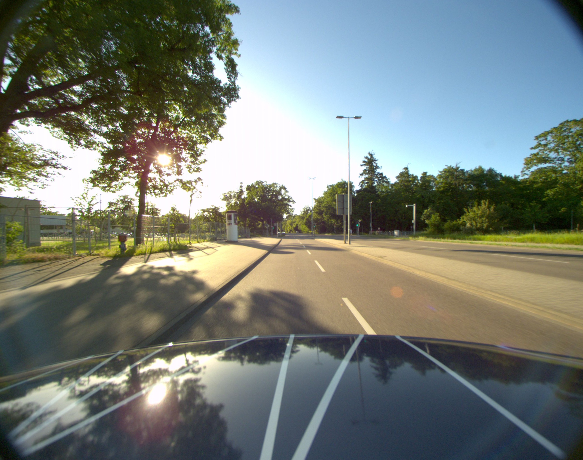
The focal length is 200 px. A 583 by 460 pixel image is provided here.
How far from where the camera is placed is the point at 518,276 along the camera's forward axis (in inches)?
265

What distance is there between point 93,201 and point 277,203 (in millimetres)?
59305

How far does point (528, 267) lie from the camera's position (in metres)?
8.32

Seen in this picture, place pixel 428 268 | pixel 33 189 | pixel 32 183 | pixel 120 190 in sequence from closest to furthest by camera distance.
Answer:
pixel 428 268
pixel 32 183
pixel 33 189
pixel 120 190

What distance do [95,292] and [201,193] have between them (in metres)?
78.1

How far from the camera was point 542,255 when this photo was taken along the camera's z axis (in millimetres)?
11395

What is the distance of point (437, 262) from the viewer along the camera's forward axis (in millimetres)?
10047

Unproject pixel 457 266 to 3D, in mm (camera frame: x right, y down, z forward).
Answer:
(7107, 1476, 8826)

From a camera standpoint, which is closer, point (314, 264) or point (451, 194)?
point (314, 264)

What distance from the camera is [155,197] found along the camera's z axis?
2267cm

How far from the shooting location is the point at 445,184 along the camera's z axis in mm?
70608

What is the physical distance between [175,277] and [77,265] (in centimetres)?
533

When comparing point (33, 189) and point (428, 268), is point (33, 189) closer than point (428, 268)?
No

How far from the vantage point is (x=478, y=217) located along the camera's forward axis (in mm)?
27126

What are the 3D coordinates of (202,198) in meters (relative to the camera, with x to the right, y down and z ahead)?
(-33.41, -12.43, 75.43)

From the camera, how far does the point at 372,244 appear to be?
23739 mm

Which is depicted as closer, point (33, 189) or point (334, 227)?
point (33, 189)

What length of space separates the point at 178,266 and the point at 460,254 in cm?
1596

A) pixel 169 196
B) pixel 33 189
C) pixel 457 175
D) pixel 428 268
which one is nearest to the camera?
pixel 428 268

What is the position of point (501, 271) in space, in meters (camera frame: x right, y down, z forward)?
(7.80, 1.45, 7.65)

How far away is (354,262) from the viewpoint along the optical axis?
36.0 feet

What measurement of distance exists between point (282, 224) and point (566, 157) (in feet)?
224

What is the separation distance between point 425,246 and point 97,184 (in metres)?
30.5
